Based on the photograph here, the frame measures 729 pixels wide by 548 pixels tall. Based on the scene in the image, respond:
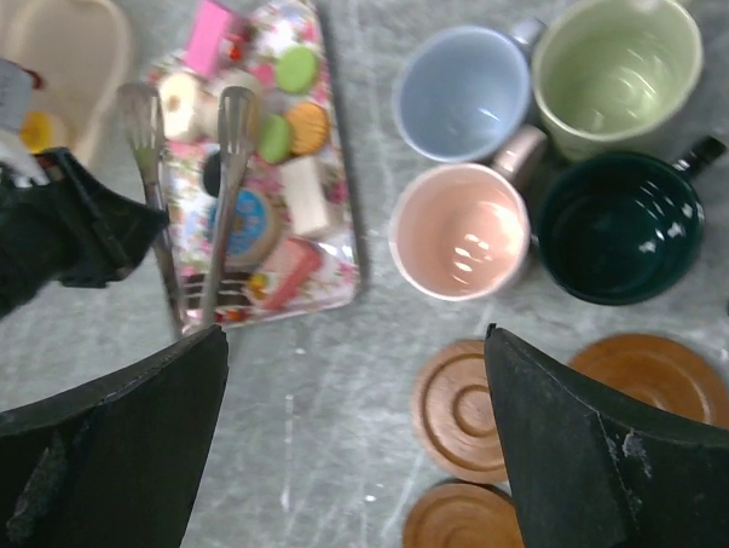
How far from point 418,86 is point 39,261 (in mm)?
272

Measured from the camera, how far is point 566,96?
1.162 feet

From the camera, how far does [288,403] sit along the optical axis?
0.447 meters

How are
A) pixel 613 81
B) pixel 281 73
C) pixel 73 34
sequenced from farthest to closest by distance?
pixel 73 34, pixel 281 73, pixel 613 81

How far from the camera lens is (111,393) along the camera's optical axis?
3.57 inches

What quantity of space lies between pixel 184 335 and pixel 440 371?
0.272 metres

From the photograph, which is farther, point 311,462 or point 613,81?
point 311,462

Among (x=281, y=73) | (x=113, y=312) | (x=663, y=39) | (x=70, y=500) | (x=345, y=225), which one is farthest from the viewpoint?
(x=113, y=312)

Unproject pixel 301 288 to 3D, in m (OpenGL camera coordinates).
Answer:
(-0.058, -0.013, -0.441)

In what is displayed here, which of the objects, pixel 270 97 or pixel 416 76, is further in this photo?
pixel 270 97

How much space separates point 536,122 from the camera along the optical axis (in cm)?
30.7

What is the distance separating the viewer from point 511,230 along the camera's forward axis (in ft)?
1.198

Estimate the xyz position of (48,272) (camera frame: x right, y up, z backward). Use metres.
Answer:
(-0.206, 0.001, -0.311)

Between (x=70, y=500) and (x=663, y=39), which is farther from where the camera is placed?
(x=663, y=39)

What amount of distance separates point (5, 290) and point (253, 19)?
342 millimetres

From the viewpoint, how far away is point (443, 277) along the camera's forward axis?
1.180 ft

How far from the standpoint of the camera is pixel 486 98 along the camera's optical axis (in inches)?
13.70

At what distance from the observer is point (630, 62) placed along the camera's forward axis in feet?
1.078

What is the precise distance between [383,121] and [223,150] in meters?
0.147

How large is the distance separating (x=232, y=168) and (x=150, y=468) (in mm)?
363

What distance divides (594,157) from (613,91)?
111mm

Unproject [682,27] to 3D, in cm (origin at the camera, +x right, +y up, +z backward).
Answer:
(17.7, 13.7, -25.9)

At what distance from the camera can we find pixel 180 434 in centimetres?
11.3
